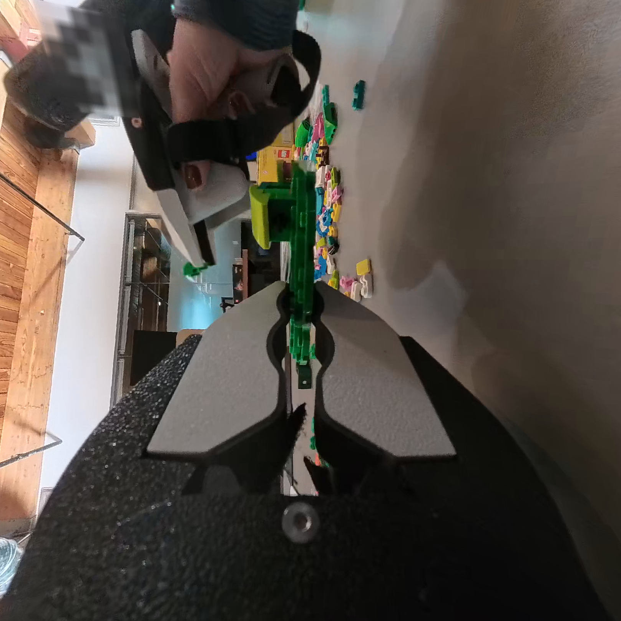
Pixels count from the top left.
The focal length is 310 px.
Input: Camera distance of the spot at pixel (527,288)? Measure in inches. Format: JSON
Output: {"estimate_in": 3.3}
Input: Which is the more faraway one, the spot at pixel (155,98) or the spot at pixel (419,55)? Format: JSON
Output: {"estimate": "spot at pixel (155,98)"}
Input: What distance is the spot at pixel (412,325) from the camera at? Measure in inches. Format: JSON
Output: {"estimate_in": 5.6}
Input: Please report the distance between the lens and the spot at pixel (607,299). Measure in inches. Format: JSON
Output: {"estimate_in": 2.6}
Input: Tell me if the spot at pixel (552,120) is beyond 5.8 in from the camera. Format: JSON
Output: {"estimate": false}
Input: How far into the scene is the spot at pixel (229,95), counting from the camera? Measure in inches. Format: JSON
Output: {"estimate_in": 7.5}
Input: In three-dimensional space, how far apart are the spot at pixel (552,120) and the spot at pixel (607,299)? Measure in inches. Format: JSON
Output: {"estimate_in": 1.8}
